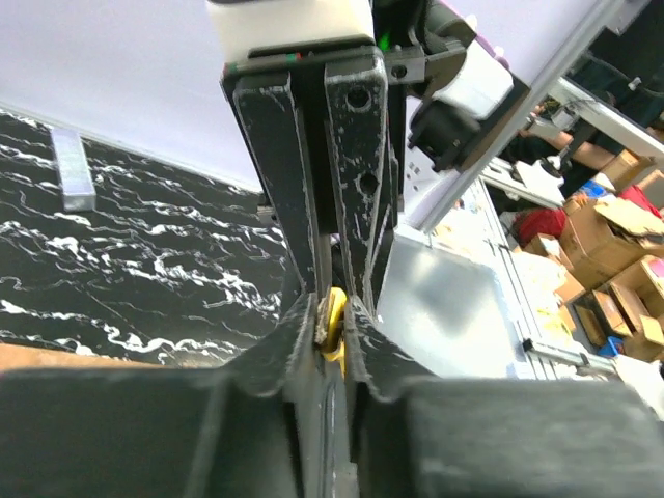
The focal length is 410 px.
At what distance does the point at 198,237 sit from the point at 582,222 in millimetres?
2656

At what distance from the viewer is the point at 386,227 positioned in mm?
214

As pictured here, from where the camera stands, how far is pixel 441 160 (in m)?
0.497

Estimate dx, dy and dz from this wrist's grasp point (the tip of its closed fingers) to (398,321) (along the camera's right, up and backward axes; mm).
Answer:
(129, -113, -637)

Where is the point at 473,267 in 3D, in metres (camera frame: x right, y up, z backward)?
(0.349, -0.036, -1.007)

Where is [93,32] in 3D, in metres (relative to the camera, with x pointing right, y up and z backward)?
(-0.424, 0.390, -0.708)

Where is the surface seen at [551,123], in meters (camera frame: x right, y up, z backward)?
(0.651, 0.385, -1.197)

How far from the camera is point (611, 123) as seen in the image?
0.954m

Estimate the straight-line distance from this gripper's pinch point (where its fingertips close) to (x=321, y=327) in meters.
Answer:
0.017

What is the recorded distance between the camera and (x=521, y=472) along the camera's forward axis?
0.097 feet

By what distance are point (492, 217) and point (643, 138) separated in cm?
40.5

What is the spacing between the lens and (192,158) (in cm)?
84.9

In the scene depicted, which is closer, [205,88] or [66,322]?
[66,322]

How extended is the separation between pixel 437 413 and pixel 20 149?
88.4 centimetres

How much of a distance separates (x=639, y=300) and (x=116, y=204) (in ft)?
9.501

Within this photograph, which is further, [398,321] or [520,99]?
[398,321]

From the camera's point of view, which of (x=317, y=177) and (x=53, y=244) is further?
(x=53, y=244)

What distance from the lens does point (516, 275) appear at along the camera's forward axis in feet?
3.450

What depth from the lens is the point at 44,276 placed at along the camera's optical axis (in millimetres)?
570

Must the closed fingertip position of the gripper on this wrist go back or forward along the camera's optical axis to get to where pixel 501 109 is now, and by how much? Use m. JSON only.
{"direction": "forward", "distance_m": 0.296}

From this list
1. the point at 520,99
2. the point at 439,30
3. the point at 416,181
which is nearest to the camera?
the point at 439,30

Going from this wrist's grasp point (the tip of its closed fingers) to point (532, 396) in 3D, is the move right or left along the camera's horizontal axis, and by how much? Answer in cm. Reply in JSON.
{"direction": "right", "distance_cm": 1.8}

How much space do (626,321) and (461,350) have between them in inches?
86.58

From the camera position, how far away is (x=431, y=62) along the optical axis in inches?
9.68

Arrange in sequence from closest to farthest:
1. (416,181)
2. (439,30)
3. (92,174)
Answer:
(439,30), (416,181), (92,174)

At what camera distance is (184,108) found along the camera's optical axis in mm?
805

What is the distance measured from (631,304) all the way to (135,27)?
9.317 ft
